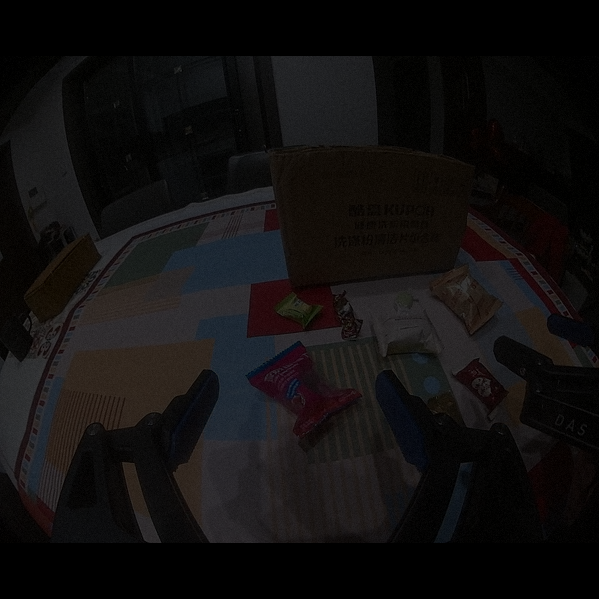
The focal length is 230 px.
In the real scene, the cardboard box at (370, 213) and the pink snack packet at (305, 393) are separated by 18 centimetres, point to point.
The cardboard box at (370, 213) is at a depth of 21 centimetres.
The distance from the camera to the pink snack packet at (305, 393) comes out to 15 centimetres.
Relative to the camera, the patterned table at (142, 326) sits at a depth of 26 centimetres.
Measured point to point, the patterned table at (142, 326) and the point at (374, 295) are 30 centimetres apart.
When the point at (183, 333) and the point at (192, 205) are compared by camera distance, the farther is the point at (192, 205).
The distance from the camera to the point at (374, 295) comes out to 25 centimetres.
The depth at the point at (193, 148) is 112 centimetres.
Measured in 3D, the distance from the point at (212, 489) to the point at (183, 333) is 17 centimetres.
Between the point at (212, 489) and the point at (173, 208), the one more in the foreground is the point at (212, 489).
